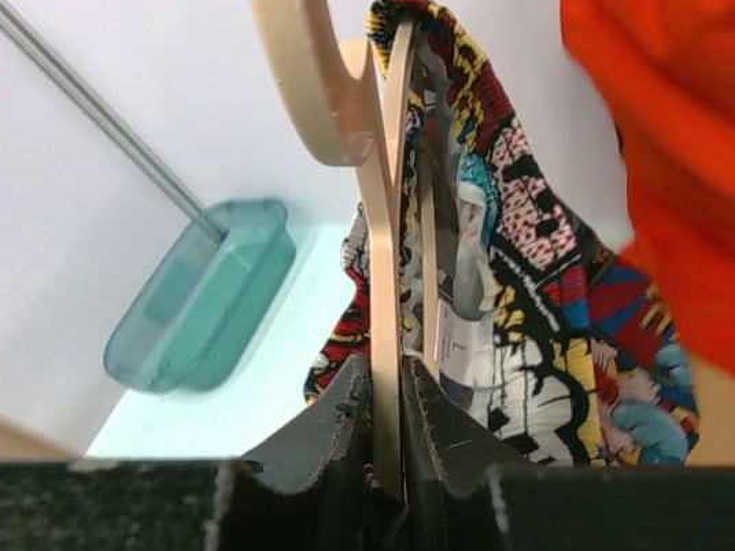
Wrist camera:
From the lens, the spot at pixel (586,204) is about 0.67 m away.
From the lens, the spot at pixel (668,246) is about 0.56 m away.
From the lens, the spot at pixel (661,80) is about 0.39 m away.
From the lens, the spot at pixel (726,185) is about 0.39 m away.
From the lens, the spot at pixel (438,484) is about 0.06 m away.
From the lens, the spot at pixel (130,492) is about 0.03 m away.
